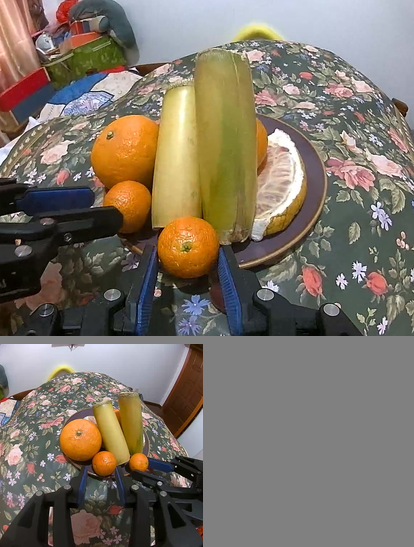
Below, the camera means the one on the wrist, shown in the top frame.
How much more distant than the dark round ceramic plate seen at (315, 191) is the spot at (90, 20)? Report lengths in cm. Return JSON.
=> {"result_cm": 103.3}
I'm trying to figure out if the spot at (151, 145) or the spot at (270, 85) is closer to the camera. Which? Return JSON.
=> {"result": "spot at (151, 145)"}
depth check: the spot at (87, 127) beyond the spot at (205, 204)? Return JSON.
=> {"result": true}
